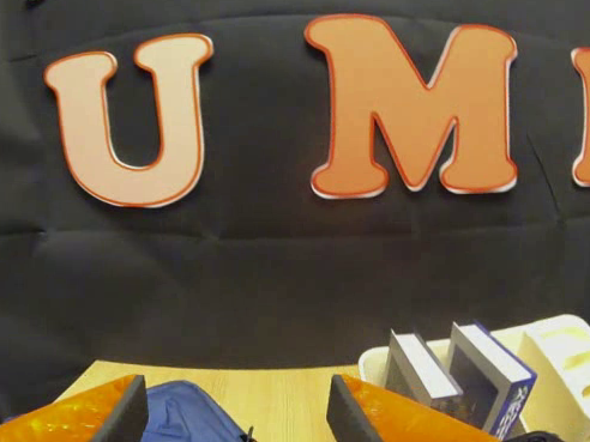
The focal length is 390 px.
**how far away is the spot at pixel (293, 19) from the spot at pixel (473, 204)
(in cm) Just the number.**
49.7

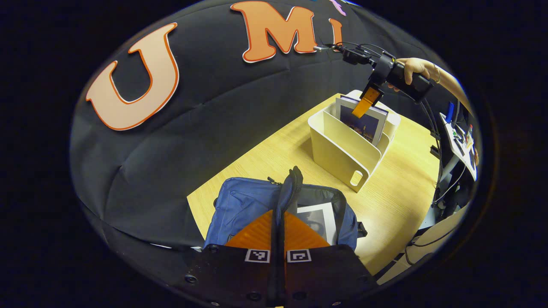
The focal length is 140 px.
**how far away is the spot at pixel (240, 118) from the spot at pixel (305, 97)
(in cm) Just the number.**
35.0

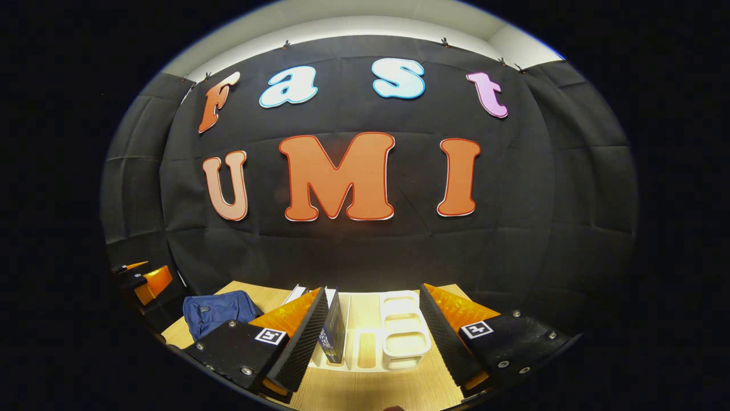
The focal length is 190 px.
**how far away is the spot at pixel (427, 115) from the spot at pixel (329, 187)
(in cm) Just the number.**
49.3

